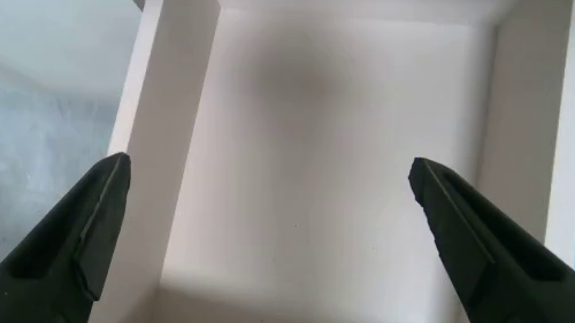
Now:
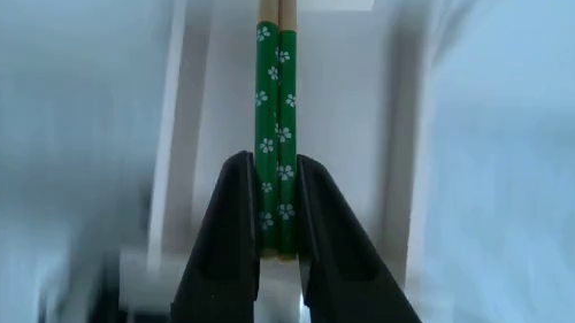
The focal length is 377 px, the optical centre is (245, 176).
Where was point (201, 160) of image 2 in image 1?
[178, 226]
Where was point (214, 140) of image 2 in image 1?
[199, 200]
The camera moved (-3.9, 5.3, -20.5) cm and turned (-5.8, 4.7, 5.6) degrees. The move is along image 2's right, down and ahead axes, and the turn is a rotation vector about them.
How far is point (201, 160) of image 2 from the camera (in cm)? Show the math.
In image 1: (178, 226)
Lens distortion: small
Corrected for the turn = (178, 226) rotated by (5.8, -4.7, -5.6) degrees = (150, 196)
Disparity in x = 150 - 201 = -51 px
Pixels from centre = 150 - 245 = -95 px
Depth = (focal length · move right - pixels from centre · move ahead) / disparity = (377 · (-3.9) - (-95) · (-20.5)) / (-51) = (-1470.3 - 1947.5) / (-51) = -3417.8 / (-51) = 67.0 cm
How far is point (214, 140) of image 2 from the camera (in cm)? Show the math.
In image 1: (199, 200)
Lens distortion: small
Corrected for the turn = (199, 200) rotated by (5.8, -4.7, -5.6) degrees = (168, 168)
Disparity in x = 168 - 214 = -46 px
Pixels from centre = 168 - 245 = -77 px
Depth = (focal length · move right - pixels from centre · move ahead) / disparity = (377 · (-3.9) - (-77) · (-20.5)) / (-46) = (-1470.3 - 1578.5) / (-46) = -3048.8 / (-46) = 66.3 cm
